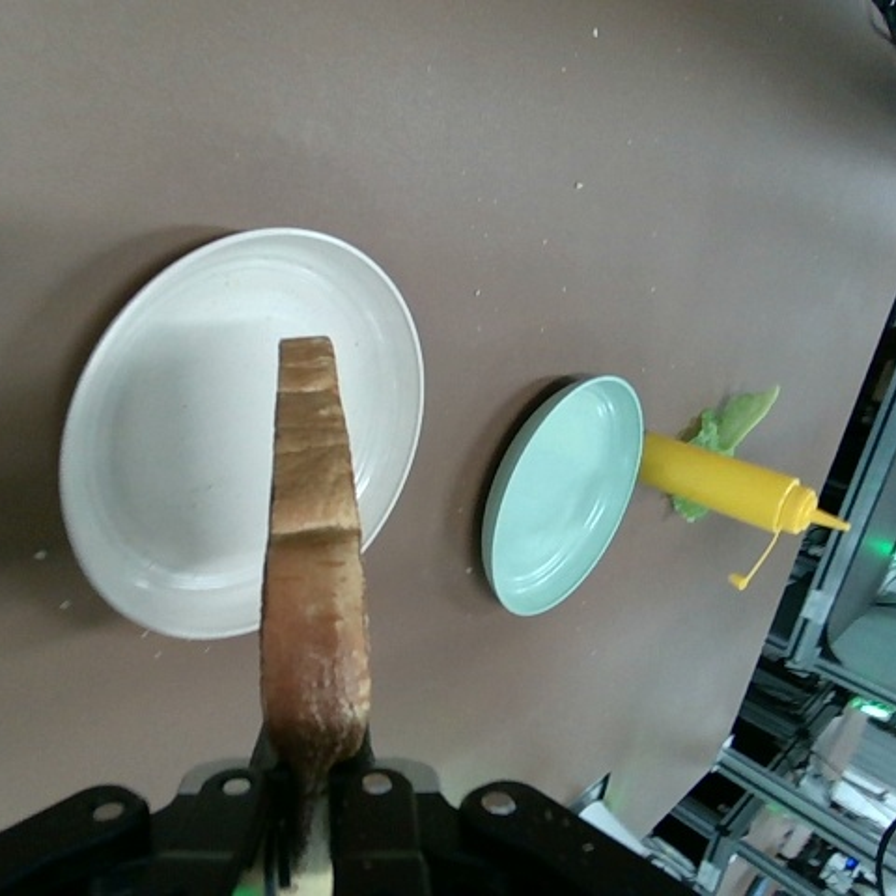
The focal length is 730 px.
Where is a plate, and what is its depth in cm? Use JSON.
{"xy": [564, 484], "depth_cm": 59.4}
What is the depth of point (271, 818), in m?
0.123
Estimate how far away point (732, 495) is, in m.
0.607
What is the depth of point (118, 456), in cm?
30.1
